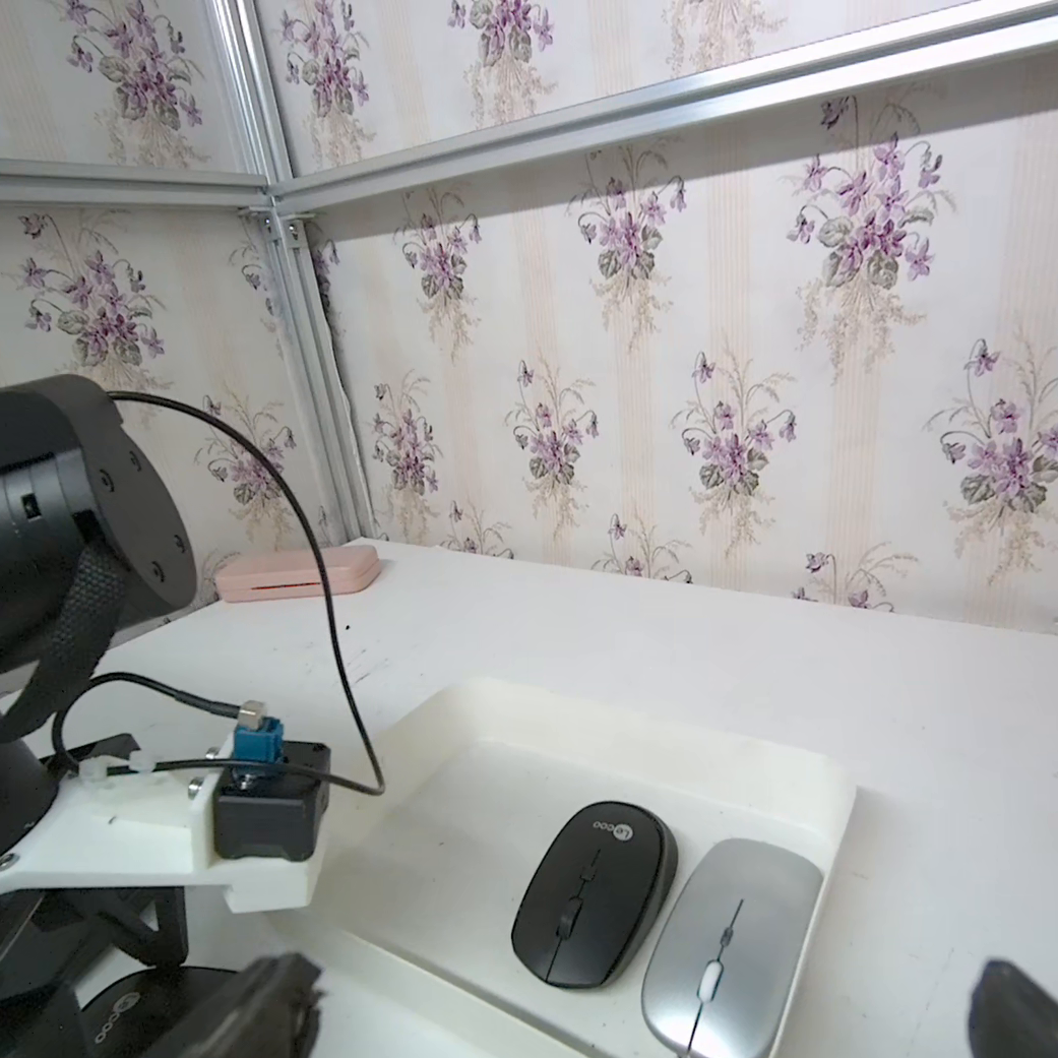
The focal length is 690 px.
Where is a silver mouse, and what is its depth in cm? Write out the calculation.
Location: (736, 929)
Endpoints: (661, 932), (794, 975)
Size in pixels = √((794 − 661)² + (975 − 932)²) = 140 px
Physical size ≈ 5.7 cm
Depth = focal length × physical size / size in pixels = 690 × 5.7 / 140 = 28.1 cm
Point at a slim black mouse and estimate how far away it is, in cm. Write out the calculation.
Location: (601, 882)
Endpoints: (538, 865), (650, 926)
Size in pixels = √((650 − 538)² + (926 − 865)²) = 128 px
Physical size ≈ 5.8 cm
Depth = focal length × physical size / size in pixels = 690 × 5.8 / 128 = 31.3 cm
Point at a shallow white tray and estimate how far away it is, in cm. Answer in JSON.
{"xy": [505, 755], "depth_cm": 45.2}
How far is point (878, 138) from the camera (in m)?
0.502
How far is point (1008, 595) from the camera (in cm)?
56.3
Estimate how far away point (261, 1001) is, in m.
0.086
